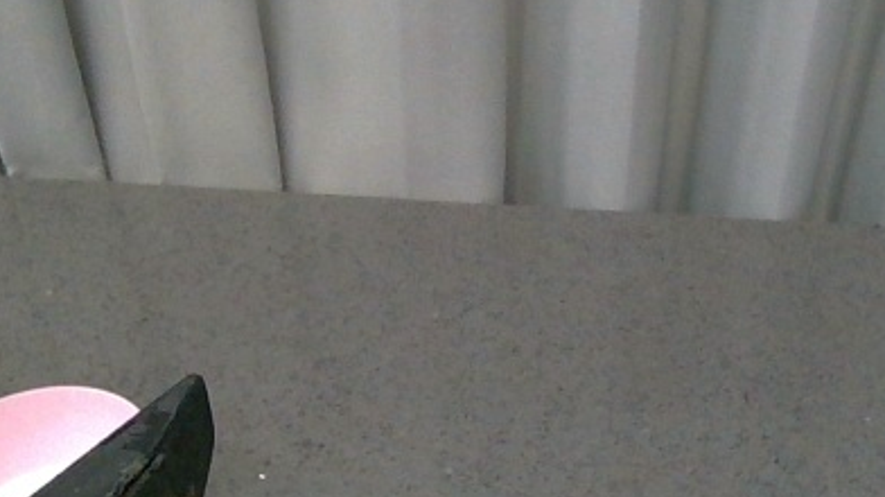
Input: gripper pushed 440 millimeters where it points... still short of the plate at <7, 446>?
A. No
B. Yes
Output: A
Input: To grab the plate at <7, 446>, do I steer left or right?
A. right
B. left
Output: B
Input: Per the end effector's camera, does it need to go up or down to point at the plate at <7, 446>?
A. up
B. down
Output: B
